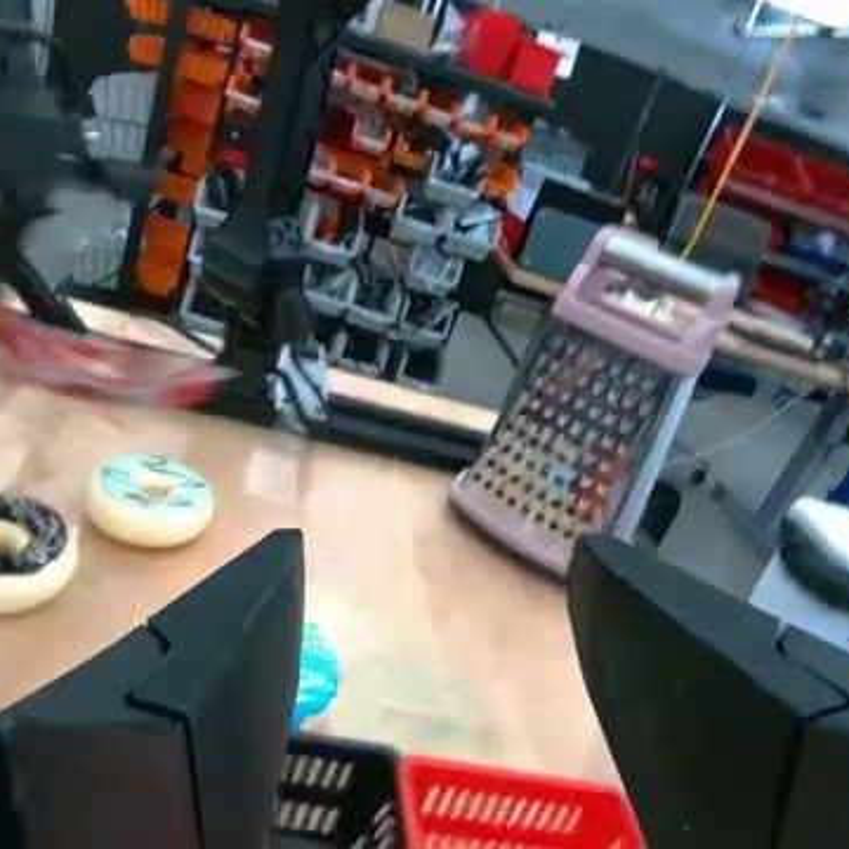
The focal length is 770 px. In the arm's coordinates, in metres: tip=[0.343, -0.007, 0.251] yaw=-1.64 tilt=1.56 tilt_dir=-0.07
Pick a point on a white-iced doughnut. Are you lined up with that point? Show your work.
White-iced doughnut: pixel (152, 498)
Where the gripper would land if lowered vertically: below the picture
Error right in the picture ≈ -0.093 m
Error up in the picture ≈ 0.347 m
Picture right, in the arm's axes = (cos(yaw), sin(yaw)) = (cos(-1.64), sin(-1.64)) = (-0.069, -0.998)
Picture up, in the arm's axes = (-sin(yaw), cos(yaw)) = (0.998, -0.069)
Move = error right · picture right + error up · picture up = -0.093 · (-0.069, -0.998) + 0.347 · (0.998, -0.069) = (0.353, 0.069) m
New position = tip + move = (0.343, -0.007) + (0.353, 0.069) = (0.696, 0.062) m
Length of the move = √(0.353² + 0.069²) = 0.360 m
Lined up (within 0.02 m)? 0.360 ≥ 0.02, so no
